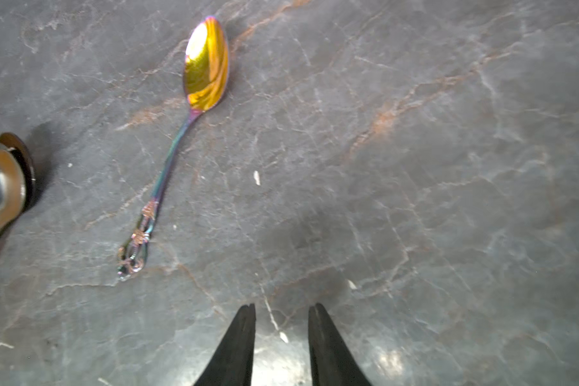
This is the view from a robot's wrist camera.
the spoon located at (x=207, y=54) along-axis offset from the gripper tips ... 10 centimetres
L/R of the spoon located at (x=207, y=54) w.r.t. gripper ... Left
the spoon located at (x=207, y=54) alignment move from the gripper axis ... 5 centimetres to the left and 10 centimetres up
